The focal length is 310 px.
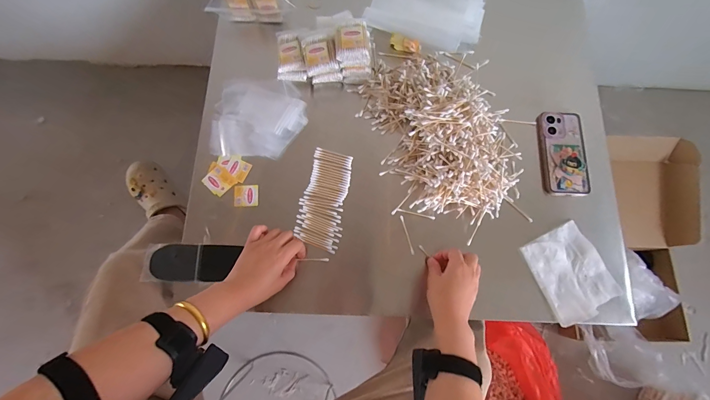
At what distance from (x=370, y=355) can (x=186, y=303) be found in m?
0.62

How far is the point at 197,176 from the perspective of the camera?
0.57 metres

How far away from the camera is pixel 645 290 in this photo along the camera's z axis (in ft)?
2.56

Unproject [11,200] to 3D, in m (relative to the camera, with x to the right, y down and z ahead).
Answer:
(-1.104, 0.001, 0.995)

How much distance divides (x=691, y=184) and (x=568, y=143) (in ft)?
2.06

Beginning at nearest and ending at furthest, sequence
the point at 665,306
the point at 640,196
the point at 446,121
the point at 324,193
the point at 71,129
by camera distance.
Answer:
the point at 446,121, the point at 324,193, the point at 665,306, the point at 640,196, the point at 71,129

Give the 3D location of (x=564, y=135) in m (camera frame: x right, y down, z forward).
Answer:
(0.394, -0.121, 0.582)

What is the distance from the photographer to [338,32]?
55.2cm

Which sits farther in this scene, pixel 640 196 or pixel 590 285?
pixel 640 196

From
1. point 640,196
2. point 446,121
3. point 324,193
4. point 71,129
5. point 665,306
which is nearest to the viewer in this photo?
point 446,121

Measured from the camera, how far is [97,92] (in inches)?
42.45

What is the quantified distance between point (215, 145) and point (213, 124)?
4.1cm

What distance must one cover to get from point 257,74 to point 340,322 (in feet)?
2.31

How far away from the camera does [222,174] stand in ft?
1.87

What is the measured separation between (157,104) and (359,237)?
915 millimetres

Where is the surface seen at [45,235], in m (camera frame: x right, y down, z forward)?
(-1.026, 0.118, 1.026)

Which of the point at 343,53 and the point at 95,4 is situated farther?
the point at 95,4

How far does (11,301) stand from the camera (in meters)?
1.01

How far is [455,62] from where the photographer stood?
24.30 inches

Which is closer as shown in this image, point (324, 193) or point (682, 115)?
point (324, 193)

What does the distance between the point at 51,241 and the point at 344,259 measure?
989 millimetres

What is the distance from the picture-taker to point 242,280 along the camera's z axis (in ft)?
1.48

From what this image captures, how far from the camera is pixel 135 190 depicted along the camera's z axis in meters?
0.87
